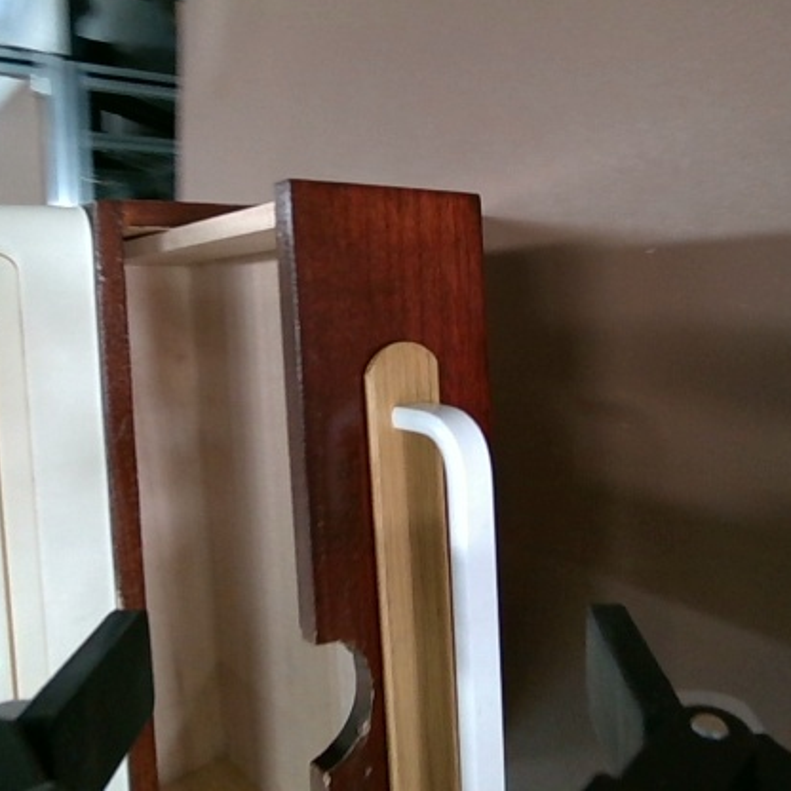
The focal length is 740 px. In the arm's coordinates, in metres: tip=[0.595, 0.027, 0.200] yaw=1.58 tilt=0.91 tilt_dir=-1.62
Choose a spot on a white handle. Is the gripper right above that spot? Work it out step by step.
White handle: pixel (461, 584)
Where the gripper would land: (785, 438)
Error right in the picture ≈ -0.025 m
Error up in the picture ≈ -0.025 m
Picture right, in the arm's axes = (cos(yaw), sin(yaw)) = (cos(1.58), sin(1.58)) = (-0.009, 1.000)
Picture up, in the arm's axes = (-sin(yaw), cos(yaw)) = (-1.000, -0.009)
Move = error right × picture right + error up × picture up = -0.025 × (-0.009, 1.000) + (-0.025) × (-1.000, -0.009) = (0.025, -0.025) m
New position = tip + move = (0.595, 0.027) + (0.025, -0.025) = (0.620, 0.002) m
Distance to move = √(0.025² + (-0.025)²) = 0.035 m
Lined up (within 0.02 m)? 0.035 ≥ 0.02, so no
